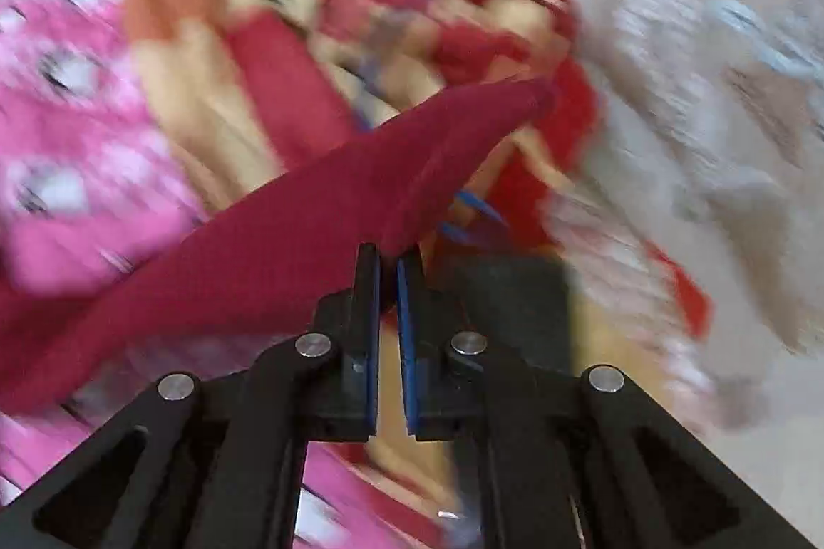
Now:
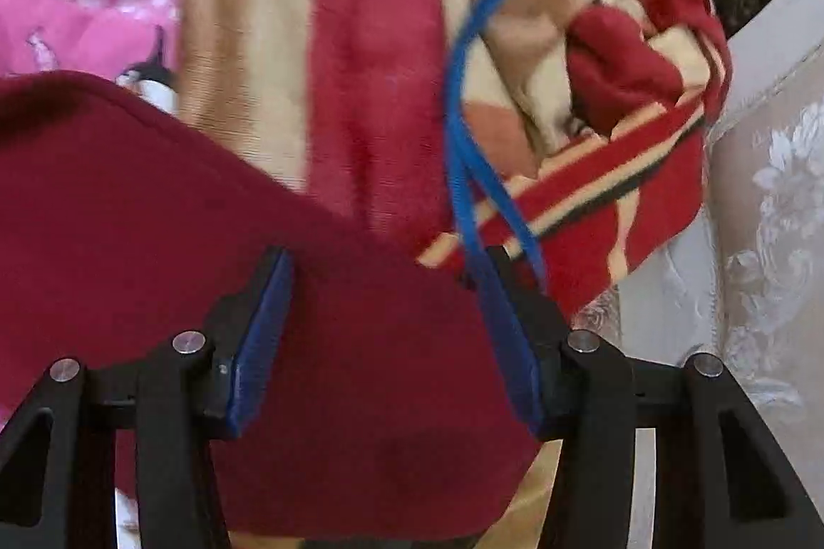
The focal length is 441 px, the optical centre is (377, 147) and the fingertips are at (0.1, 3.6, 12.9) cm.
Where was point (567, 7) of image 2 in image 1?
[421, 41]
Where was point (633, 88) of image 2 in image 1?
[492, 64]
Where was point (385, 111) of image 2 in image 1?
[341, 176]
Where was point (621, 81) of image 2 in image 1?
[481, 65]
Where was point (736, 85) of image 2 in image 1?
out of view
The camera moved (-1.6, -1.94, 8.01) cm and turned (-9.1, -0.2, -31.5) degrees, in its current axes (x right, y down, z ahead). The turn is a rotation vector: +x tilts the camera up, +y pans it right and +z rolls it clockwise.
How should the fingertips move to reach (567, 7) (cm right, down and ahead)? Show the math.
Match in image 1: (421, 41)
Lens distortion: too large to triangulate
Estimated depth ≈ 17.7 cm
Right of the camera ≈ 8.5 cm
Down from the camera ≈ -6.3 cm
From the fingertips = (right, down, depth) − fingertips = (8.5, -6.3, 17.7) − (0.1, 3.6, 12.9) = (8.4, -9.9, 4.8) cm
Between the fingers? no
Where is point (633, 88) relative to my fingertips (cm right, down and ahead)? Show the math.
Match in image 1: (492, 64)
Lens distortion: too large to triangulate
Estimated depth ≈ 16.5 cm
Right of the camera ≈ 11.0 cm
Down from the camera ≈ -2.5 cm
From the fingertips = (right, down, depth) − fingertips = (11.0, -2.5, 16.5) − (0.1, 3.6, 12.9) = (10.9, -6.1, 3.6) cm
Between the fingers? no
